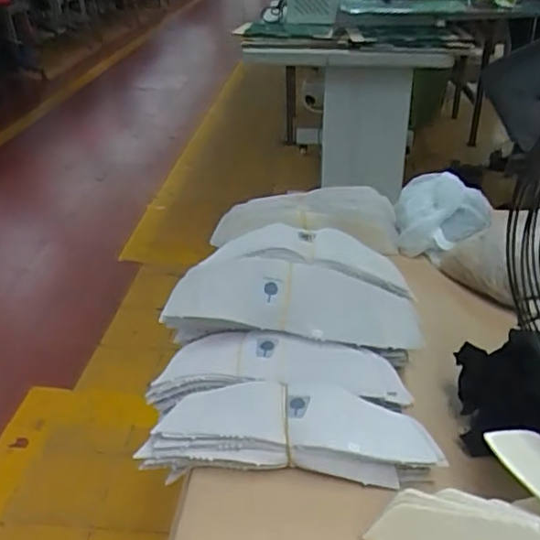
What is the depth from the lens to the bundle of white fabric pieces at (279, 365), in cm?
51.2
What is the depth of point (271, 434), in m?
0.440
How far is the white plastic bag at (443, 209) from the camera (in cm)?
73.7
